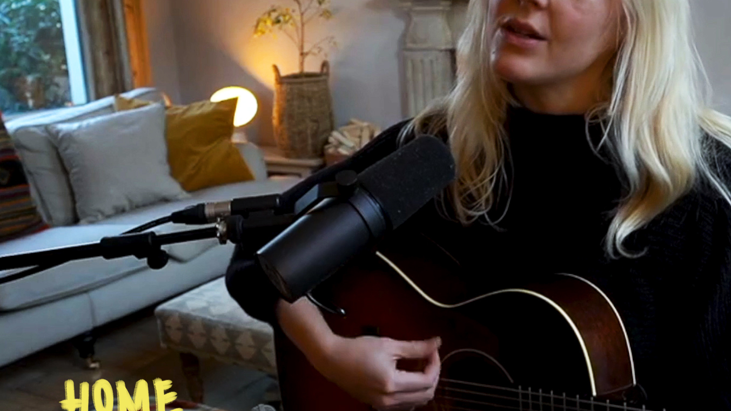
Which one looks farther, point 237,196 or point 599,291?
point 237,196

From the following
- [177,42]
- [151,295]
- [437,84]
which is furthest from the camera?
[177,42]

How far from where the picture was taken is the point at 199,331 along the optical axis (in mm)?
2499

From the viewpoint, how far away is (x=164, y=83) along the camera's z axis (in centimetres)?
494

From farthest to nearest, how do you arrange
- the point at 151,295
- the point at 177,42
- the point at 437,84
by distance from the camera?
the point at 177,42 > the point at 437,84 > the point at 151,295

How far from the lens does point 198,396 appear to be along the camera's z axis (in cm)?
263

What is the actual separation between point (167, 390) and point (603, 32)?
2008 mm

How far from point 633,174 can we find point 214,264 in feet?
8.52

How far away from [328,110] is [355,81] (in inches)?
9.4

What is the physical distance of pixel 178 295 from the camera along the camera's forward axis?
3387 mm

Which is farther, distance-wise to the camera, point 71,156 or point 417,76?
point 417,76

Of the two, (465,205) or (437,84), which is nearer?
(465,205)

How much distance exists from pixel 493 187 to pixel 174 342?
5.34 ft

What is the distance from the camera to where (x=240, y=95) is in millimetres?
4442

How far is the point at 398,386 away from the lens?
1.14 meters

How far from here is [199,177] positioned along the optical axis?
368cm

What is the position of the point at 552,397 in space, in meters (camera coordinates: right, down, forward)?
(0.24, 0.24, 1.06)

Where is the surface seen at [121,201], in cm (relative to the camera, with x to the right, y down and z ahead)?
(-100, -2, 341)

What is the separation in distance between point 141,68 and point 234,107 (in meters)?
1.20

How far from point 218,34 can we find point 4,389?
2546 mm

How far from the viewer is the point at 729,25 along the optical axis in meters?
3.46

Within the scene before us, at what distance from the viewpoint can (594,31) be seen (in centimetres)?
109

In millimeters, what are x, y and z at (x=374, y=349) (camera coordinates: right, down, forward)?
(12, 200, 1161)
